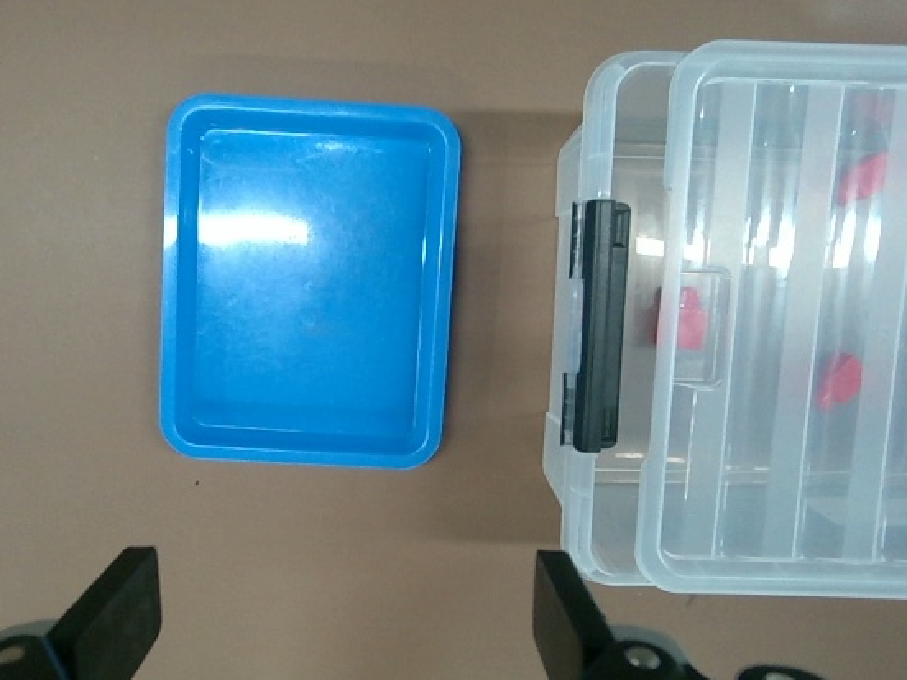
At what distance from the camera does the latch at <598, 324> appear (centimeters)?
I'd say 44.4 cm.
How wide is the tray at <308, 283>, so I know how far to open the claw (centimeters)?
It measures about 26.3 cm.
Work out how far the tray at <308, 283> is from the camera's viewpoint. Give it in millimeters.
Close to 605 mm.
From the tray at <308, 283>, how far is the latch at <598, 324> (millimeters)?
Looks like 279 mm.
